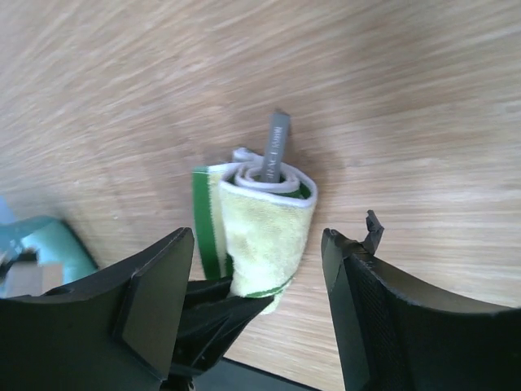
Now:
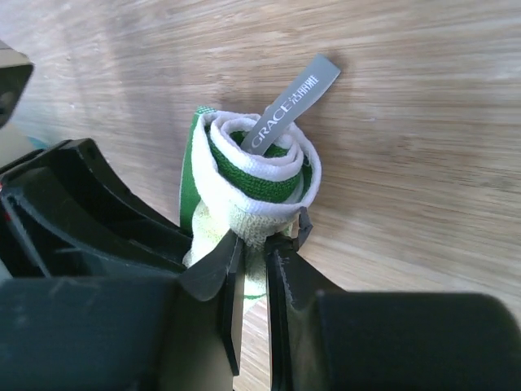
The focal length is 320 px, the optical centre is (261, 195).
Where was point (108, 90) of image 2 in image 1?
[105, 164]
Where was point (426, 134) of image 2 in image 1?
[313, 147]
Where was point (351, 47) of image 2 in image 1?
[259, 108]
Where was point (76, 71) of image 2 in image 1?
[74, 156]
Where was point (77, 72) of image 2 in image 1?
[76, 156]
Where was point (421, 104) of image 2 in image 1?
[304, 131]
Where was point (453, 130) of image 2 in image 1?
[324, 141]
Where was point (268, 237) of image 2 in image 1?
moved
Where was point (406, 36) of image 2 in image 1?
[284, 98]
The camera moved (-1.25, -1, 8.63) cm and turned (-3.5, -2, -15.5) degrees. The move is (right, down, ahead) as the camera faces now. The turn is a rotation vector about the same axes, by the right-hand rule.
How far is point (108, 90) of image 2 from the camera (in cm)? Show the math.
Same point in image 1: (105, 164)
Lens distortion: small
Corrected for the turn = (105, 164) rotated by (3.5, 2, 15.5) degrees = (133, 106)
Parallax in x = 133 - 108 = 25 px
Pixels from centre = 133 - 261 = -128 px
Depth = (focal length * move right - pixels from centre * move ahead) / parallax = (320 * (-1.25) - (-128) * 8.63) / 25 = (-400 - (-1104.64)) / 25 = 704.64 / 25 = 28.2 cm
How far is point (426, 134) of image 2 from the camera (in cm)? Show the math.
Same point in image 1: (313, 147)
Lens distortion: small
Corrected for the turn = (313, 147) rotated by (3.5, 2, 15.5) degrees = (339, 144)
Parallax in x = 339 - 426 = -87 px
Pixels from centre = 339 - 261 = 78 px
Depth = (focal length * move right - pixels from centre * move ahead) / parallax = (320 * (-1.25) - 78 * 8.63) / (-87) = (-400 - 673.14) / (-87) = -1073.14 / (-87) = 12.3 cm
